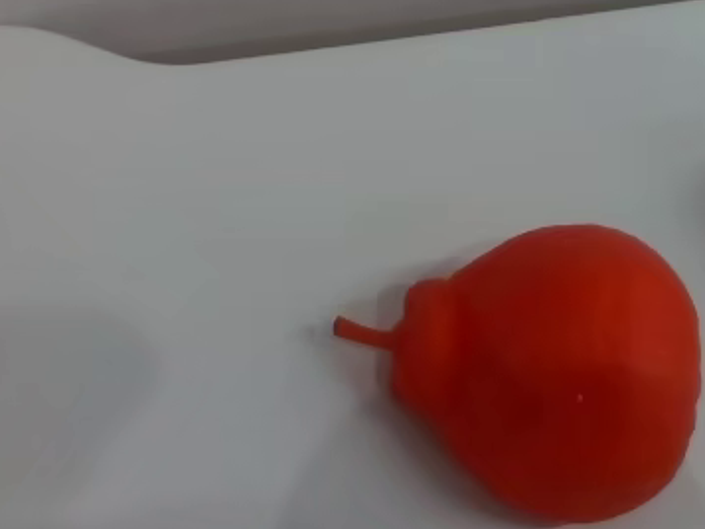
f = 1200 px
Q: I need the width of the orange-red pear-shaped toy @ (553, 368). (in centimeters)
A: It's about 7.9 cm across.
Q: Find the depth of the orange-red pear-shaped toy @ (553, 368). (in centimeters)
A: Around 31.8 cm.
